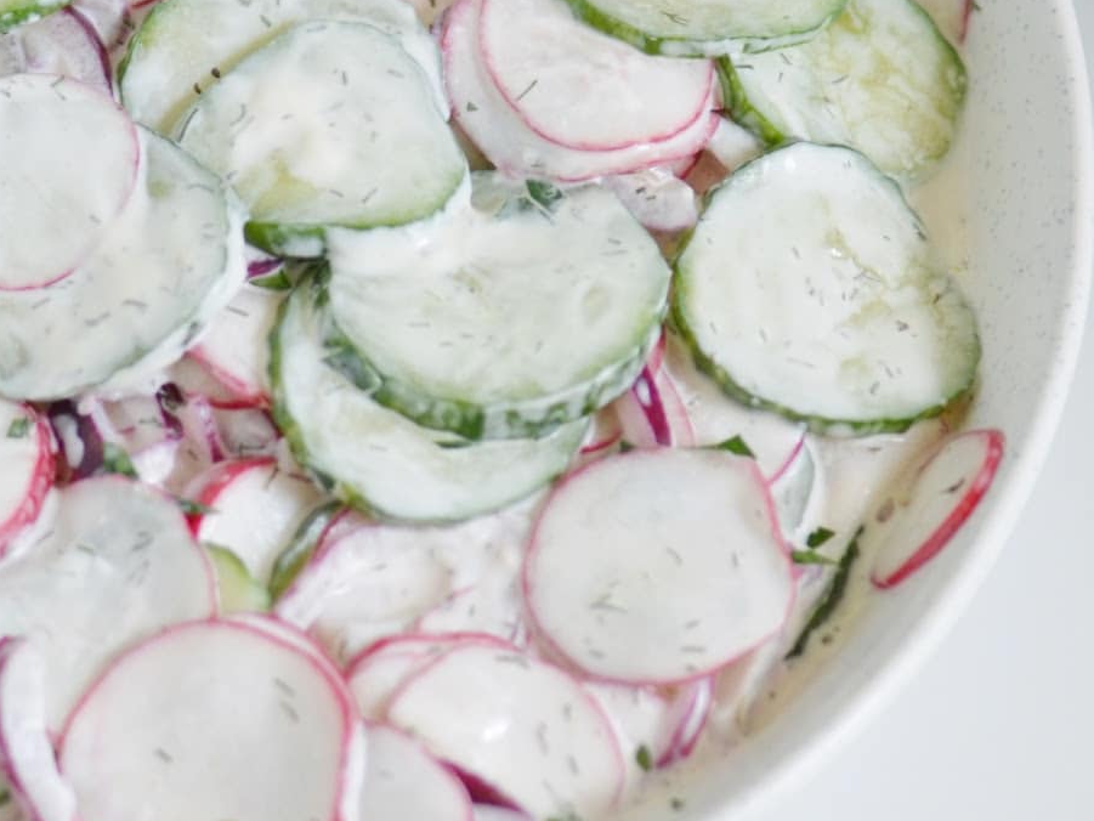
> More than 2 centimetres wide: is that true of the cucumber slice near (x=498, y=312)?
Yep.
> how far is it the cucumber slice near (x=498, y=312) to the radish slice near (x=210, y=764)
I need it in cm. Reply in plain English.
The 3D distance between the cucumber slice near (x=498, y=312) and the radish slice near (x=210, y=764) comes to 7.2 centimetres.
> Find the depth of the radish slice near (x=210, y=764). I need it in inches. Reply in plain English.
The distance between the lens and the radish slice near (x=210, y=764) is 15.9 inches.
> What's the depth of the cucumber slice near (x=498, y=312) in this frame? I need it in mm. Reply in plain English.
The cucumber slice near (x=498, y=312) lies at roughly 436 millimetres from the camera.
